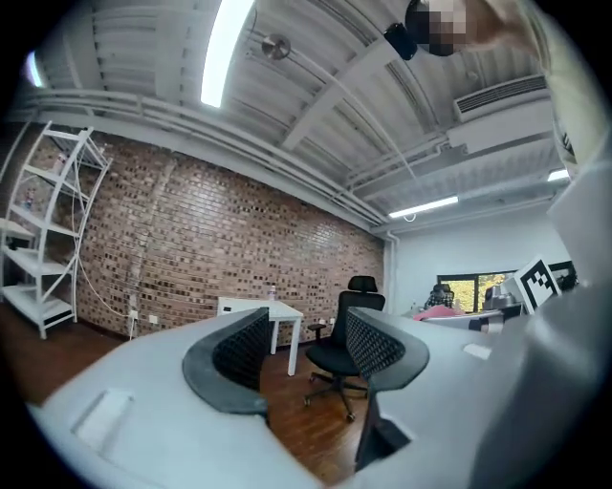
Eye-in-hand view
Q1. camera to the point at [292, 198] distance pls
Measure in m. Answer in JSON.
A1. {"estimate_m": 2.16}

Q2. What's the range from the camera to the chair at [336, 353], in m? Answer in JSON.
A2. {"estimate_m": 1.01}

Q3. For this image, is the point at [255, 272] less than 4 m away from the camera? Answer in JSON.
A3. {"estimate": true}

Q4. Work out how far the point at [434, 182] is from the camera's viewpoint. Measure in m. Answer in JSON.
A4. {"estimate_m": 1.97}

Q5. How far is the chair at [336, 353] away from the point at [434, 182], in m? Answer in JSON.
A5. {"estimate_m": 2.97}

